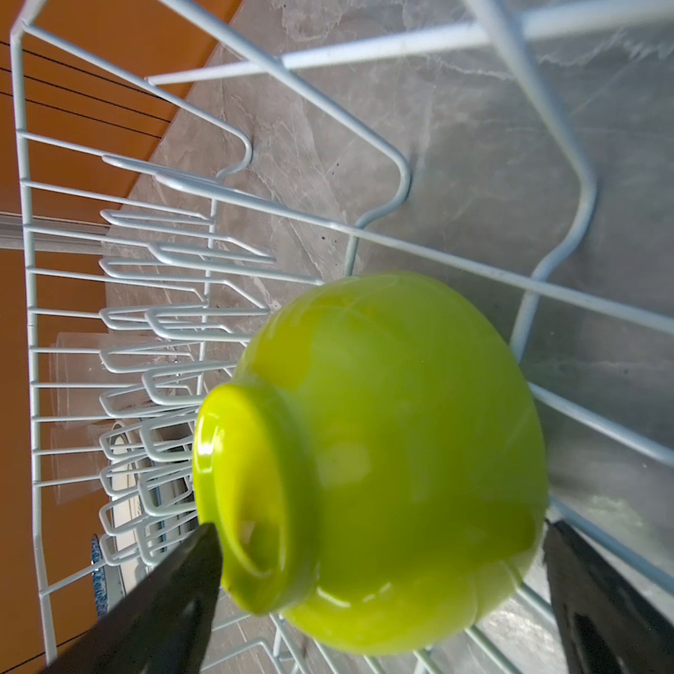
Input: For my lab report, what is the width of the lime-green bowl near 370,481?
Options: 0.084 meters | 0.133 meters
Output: 0.084 meters
